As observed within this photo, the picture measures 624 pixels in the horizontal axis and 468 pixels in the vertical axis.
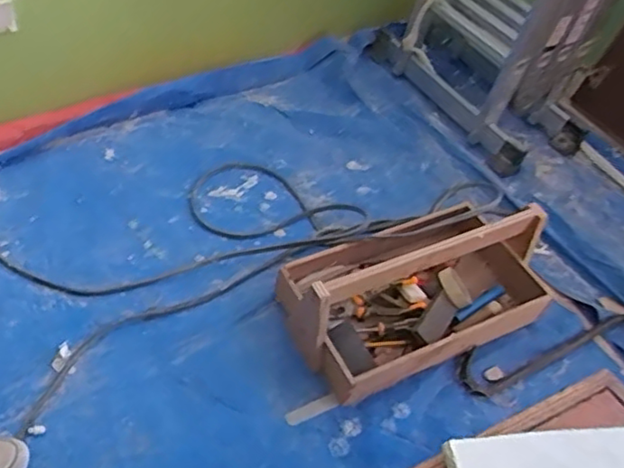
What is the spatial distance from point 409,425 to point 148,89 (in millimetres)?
971

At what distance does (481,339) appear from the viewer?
1.225 metres

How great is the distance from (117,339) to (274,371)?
294 millimetres

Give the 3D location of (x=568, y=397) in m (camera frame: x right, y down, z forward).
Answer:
(0.311, 0.201, 0.822)

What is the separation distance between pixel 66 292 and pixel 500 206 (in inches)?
39.06

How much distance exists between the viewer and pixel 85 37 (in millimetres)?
1323

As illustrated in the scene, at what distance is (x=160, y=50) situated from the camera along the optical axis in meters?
1.459

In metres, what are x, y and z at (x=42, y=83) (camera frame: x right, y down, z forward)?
(-0.616, -0.346, 1.350)

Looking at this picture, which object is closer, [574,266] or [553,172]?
[574,266]

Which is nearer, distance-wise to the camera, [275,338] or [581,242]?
[275,338]

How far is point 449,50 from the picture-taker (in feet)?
5.782

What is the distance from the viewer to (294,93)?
165.0 cm

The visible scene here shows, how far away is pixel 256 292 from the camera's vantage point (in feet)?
4.013

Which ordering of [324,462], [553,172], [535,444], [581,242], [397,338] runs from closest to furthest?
[535,444], [324,462], [397,338], [581,242], [553,172]

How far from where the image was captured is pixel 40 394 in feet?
3.399

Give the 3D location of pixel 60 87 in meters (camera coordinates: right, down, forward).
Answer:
(-0.583, -0.342, 1.375)

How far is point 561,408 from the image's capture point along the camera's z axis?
2.673ft

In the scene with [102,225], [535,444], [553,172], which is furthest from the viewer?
[553,172]

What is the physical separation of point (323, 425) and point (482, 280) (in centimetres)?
44.7

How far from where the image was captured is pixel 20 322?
1.114 meters

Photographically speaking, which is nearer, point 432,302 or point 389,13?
point 432,302

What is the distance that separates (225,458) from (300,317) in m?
0.276

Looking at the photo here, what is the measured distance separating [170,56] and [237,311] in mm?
679
